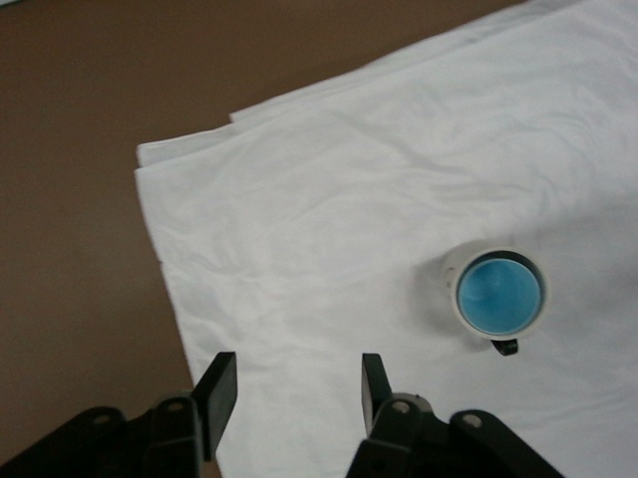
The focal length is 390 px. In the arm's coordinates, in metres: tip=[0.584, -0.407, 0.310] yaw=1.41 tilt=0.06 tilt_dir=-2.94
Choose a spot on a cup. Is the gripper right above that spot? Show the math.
Cup: at (498, 296)
Where the gripper would land: (319, 285)
Error right in the image ≈ 0.198 m
Error up in the image ≈ -0.009 m
Image right, in the arm's axes = (cos(yaw), sin(yaw)) = (cos(1.41), sin(1.41)) = (0.160, 0.987)
Image up, in the arm's axes = (-sin(yaw), cos(yaw)) = (-0.987, 0.160)
Move = error right × image right + error up × image up = 0.198 × (0.160, 0.987) + (-0.009) × (-0.987, 0.160) = (0.041, 0.194) m
Goal = tip + move = (0.584, -0.407) + (0.041, 0.194) = (0.625, -0.213) m
Distance to move = √(0.041² + 0.194²) = 0.198 m
Lined up (within 0.02 m)? 0.198 ≥ 0.02, so no
